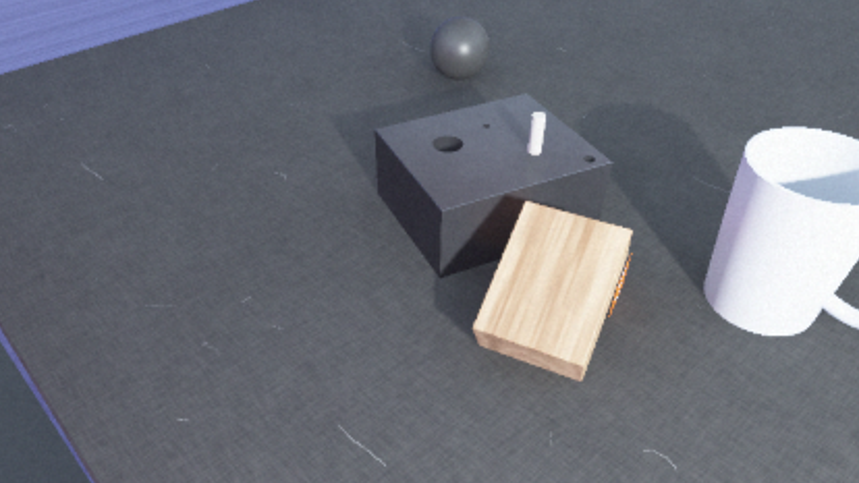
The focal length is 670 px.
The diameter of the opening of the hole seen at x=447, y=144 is 2 cm.
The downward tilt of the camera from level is 39 degrees.
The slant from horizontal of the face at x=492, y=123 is 0 degrees.
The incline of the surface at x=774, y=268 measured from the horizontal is 86 degrees.
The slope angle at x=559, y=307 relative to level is 27 degrees.
